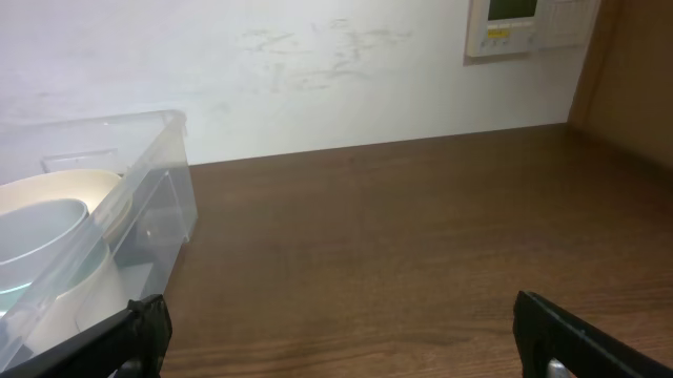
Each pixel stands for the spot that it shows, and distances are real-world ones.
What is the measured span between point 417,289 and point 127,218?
25.2 centimetres

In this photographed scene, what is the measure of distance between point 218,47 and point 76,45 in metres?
0.204

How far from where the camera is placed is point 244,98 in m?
0.567

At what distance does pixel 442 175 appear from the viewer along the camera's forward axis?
511mm

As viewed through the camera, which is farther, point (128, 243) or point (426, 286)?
point (426, 286)

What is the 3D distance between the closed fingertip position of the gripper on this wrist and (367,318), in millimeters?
217

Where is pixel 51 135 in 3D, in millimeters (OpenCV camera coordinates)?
(-343, -63, 410)

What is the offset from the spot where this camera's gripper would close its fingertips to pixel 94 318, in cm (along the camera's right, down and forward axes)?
(-14.4, 4.4, 10.9)

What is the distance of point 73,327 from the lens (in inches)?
7.15

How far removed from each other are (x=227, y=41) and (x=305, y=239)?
1.107 feet

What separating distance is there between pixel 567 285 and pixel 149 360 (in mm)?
349

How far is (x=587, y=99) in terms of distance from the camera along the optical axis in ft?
2.039

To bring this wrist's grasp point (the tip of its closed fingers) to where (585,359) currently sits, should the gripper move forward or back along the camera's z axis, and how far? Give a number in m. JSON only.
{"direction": "back", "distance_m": 0.027}

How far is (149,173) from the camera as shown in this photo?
29.2 cm

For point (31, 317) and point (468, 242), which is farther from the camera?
point (468, 242)

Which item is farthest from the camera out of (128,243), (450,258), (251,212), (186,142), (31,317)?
(186,142)

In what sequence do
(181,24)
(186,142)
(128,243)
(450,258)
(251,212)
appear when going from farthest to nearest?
(186,142), (181,24), (251,212), (450,258), (128,243)

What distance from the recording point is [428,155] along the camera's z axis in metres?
0.578

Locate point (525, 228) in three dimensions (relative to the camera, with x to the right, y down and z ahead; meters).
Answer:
(0.220, 0.047, 0.388)

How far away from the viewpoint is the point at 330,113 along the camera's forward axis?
599mm

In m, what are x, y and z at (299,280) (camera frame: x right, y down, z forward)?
(-0.034, 0.093, 0.341)

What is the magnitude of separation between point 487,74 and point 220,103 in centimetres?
46.4

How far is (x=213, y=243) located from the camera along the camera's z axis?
0.405m

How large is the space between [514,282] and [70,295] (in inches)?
13.43

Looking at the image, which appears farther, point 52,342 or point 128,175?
point 128,175

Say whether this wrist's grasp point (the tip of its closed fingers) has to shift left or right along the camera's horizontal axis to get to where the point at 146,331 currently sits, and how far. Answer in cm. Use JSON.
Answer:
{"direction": "left", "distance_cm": 4.6}

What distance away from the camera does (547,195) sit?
445 millimetres
